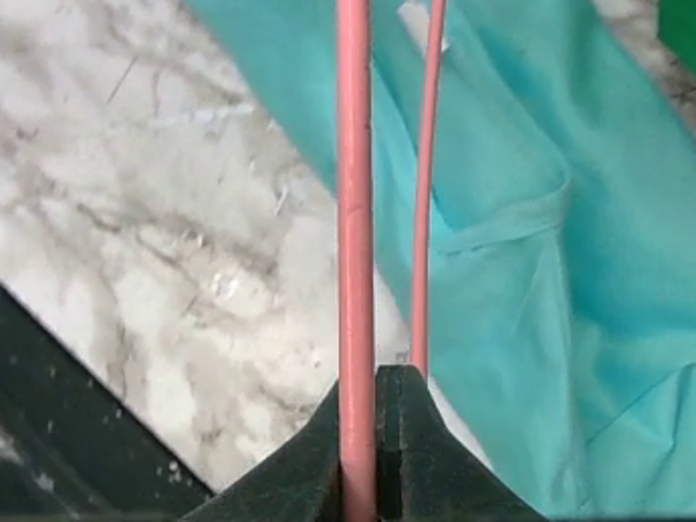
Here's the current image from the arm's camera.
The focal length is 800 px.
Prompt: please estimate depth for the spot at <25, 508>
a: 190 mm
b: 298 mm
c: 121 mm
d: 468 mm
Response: d

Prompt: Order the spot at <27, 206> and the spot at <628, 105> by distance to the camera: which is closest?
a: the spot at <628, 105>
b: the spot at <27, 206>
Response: a

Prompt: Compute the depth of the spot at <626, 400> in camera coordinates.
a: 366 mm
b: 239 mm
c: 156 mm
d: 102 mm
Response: a

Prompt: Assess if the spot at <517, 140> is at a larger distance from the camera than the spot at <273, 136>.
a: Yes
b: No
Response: b

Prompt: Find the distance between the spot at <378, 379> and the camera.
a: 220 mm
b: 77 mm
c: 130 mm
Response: c

